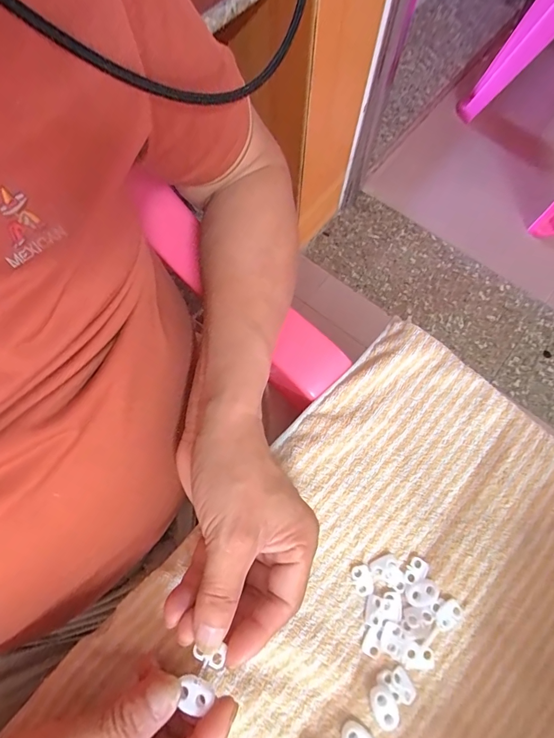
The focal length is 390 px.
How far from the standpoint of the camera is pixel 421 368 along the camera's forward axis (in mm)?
317

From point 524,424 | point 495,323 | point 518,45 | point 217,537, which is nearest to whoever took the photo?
point 217,537

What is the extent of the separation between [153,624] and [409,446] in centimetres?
21.6

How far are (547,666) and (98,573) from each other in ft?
0.98

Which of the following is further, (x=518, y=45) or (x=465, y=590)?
(x=518, y=45)

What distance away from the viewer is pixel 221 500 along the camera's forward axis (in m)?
0.21

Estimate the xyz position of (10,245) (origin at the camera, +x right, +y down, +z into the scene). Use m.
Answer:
(-0.117, -0.054, 0.172)

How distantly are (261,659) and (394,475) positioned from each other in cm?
15.1

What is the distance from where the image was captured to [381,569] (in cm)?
26.9

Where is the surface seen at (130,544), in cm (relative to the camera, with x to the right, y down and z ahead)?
(-9.8, 11.7, 26.1)

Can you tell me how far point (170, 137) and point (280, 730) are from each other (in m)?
0.38

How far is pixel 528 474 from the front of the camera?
293 mm

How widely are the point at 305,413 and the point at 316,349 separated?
5.6cm

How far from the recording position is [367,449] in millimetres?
296

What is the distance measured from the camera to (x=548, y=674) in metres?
0.25

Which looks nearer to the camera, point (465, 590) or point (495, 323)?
point (465, 590)

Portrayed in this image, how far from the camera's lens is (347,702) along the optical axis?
0.25 meters

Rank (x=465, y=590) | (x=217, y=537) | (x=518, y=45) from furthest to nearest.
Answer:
1. (x=518, y=45)
2. (x=465, y=590)
3. (x=217, y=537)

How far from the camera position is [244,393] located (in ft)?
0.80

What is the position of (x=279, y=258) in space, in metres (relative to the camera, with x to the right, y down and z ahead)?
(0.002, -0.084, 0.297)

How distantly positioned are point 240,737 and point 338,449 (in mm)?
188

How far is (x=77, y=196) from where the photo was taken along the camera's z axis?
0.619 ft

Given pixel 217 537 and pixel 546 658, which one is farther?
pixel 546 658
